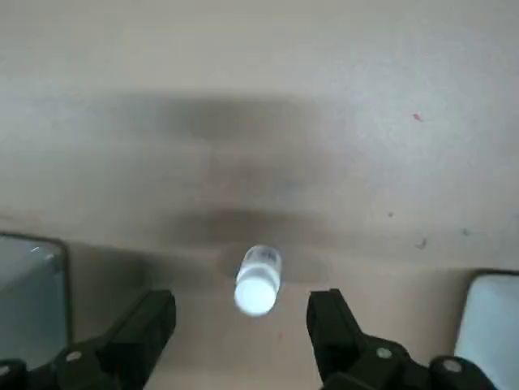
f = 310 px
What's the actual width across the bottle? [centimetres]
3.4 cm.

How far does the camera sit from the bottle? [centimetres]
23.4 cm.

